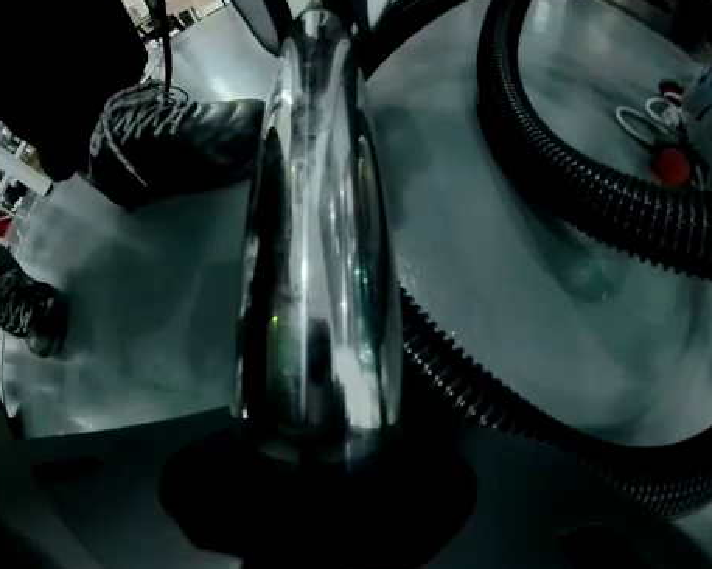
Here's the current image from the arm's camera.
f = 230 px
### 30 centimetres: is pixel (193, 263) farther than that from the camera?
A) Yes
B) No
B) No

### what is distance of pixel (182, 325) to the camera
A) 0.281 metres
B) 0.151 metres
B) 0.151 metres

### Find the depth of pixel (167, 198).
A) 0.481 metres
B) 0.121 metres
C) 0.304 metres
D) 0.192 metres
D) 0.192 metres

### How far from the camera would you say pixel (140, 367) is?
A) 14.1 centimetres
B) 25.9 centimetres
A) 14.1 centimetres

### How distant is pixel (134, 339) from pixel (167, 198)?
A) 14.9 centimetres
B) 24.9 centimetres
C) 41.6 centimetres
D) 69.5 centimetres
A) 14.9 centimetres

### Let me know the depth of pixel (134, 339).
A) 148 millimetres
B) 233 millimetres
A) 148 millimetres

